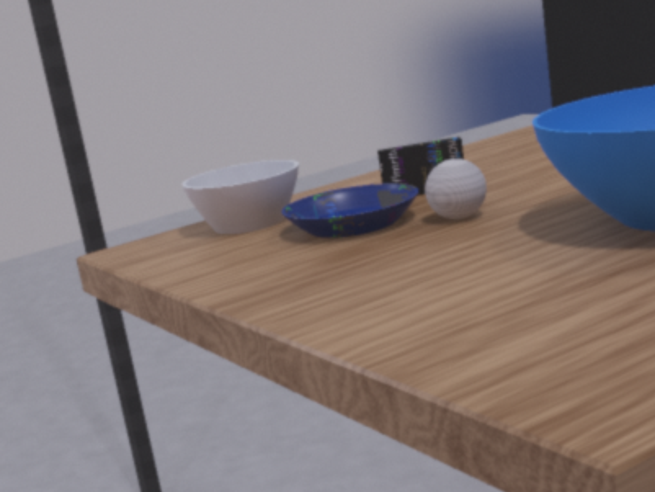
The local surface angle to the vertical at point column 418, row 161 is 0°.
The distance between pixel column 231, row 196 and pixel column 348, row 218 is 104 millimeters.
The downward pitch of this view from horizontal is 14°.
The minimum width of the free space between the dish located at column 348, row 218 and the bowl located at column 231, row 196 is 12 millimeters.
